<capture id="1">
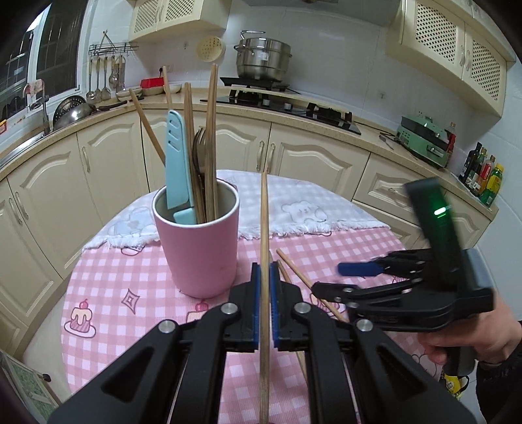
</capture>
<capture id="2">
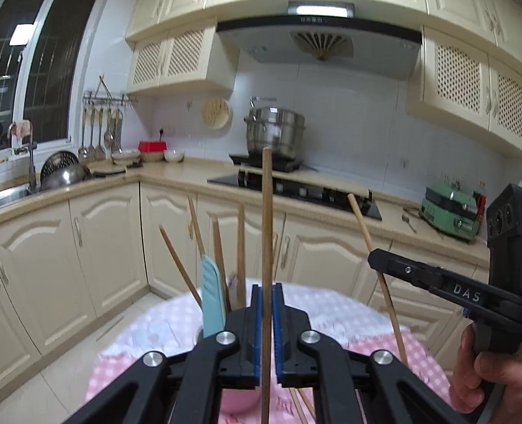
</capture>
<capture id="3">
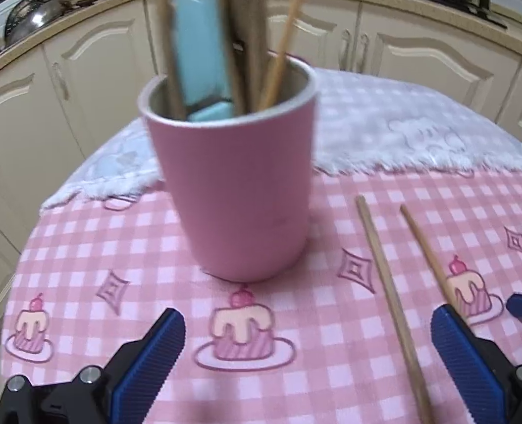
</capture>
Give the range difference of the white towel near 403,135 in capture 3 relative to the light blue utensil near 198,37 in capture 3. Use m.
Just about 0.135 meters.
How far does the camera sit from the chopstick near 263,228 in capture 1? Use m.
It's 0.148 meters away.
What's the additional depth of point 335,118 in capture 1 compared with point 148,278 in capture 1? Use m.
About 0.649 meters.
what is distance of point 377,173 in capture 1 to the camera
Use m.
0.693 meters from the camera.
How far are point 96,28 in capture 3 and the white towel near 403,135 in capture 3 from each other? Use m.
Around 1.059 meters, point to point.
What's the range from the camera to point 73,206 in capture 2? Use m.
Somewhere near 0.783 meters.
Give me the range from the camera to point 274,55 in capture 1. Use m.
The depth is 0.742 meters.
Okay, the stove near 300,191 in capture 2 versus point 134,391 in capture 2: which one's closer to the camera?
Going with point 134,391 in capture 2.
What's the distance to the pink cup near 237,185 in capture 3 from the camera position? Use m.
Roughly 0.122 meters.
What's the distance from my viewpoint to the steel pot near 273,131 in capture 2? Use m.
1.018 meters from the camera.
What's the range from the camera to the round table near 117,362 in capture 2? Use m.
Roughly 0.241 meters.
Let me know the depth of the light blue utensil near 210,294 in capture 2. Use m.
0.231 meters, roughly.
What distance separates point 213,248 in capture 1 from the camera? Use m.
0.164 meters from the camera.
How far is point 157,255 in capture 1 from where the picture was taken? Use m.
Estimated at 0.242 meters.
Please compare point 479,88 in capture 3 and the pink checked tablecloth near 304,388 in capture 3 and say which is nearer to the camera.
The pink checked tablecloth near 304,388 in capture 3 is closer to the camera.
